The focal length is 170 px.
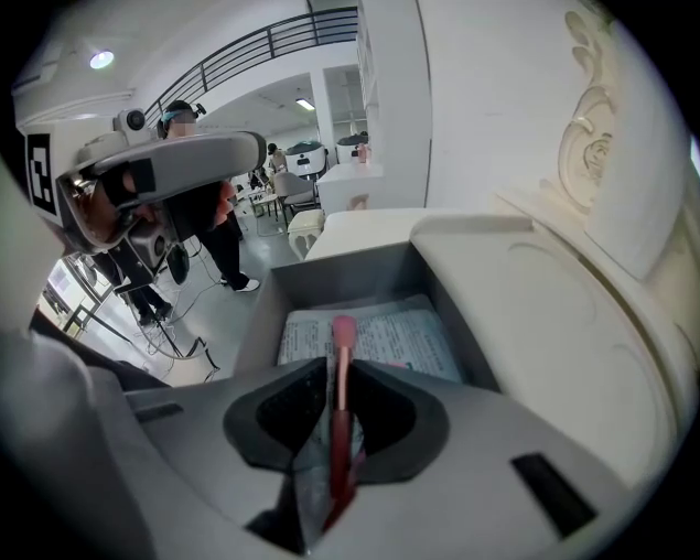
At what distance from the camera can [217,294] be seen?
1401 mm

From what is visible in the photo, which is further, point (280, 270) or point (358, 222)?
point (358, 222)

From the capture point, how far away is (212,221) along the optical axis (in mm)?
119

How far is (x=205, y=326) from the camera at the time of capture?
3.721 feet

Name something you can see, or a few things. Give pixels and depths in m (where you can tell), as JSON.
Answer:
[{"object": "open drawer", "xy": [330, 269], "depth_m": 0.131}, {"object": "printed sheet", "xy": [411, 335], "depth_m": 0.120}, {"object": "pink makeup stick", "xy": [343, 331]}]

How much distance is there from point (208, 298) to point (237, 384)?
1.918 metres

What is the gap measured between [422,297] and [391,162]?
0.868m

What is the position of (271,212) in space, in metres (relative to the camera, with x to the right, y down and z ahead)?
(-1.446, -1.268, 2.796)

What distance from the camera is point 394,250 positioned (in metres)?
0.129

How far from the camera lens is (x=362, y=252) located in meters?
0.128

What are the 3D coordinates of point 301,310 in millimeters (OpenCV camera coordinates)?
(-44, 27, 145)

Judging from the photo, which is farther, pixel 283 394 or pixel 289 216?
pixel 289 216

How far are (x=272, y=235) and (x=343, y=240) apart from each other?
225.0cm

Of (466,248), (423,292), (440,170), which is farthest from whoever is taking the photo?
(440,170)

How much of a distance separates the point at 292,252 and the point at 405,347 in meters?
1.795

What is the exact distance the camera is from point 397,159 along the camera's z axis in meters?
0.726

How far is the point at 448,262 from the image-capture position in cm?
9.3

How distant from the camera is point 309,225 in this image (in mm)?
1257
